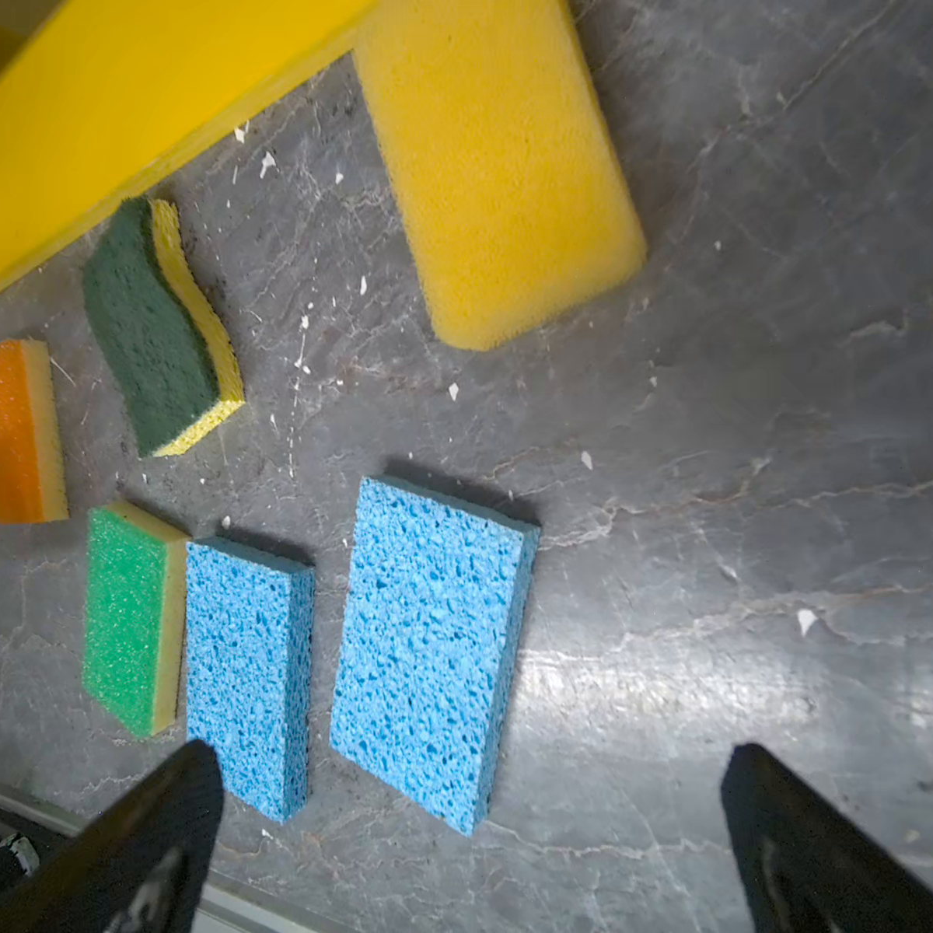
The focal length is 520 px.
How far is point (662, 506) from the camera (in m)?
0.174
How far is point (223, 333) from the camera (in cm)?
26.4
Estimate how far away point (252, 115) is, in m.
0.245
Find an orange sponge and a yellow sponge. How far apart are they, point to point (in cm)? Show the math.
Orange sponge: at (18, 438), depth ≈ 34.7 cm
Yellow sponge: at (510, 186), depth ≈ 16.1 cm
Gap across the image ≈ 32.3 cm
Depth gap = 34.7 − 16.1 = 18.6 cm
Straight-line distance = √(gap across the image² + depth gap²) = √(32.3² + 18.6²) = 37.3 cm
